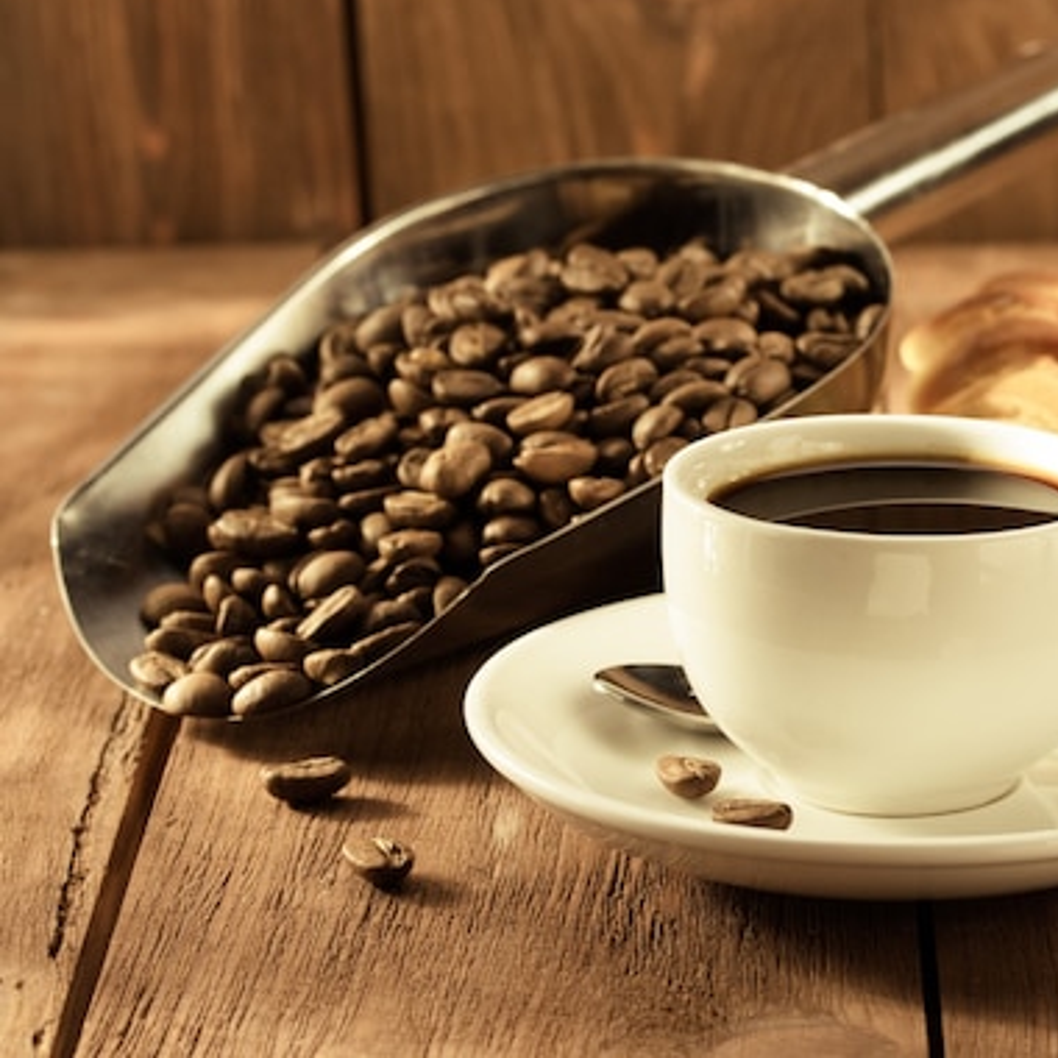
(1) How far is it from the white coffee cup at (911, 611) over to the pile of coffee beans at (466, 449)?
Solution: Roughly 0.146 m
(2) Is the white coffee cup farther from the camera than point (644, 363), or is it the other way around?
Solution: Point (644, 363)
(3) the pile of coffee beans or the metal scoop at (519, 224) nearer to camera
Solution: The pile of coffee beans
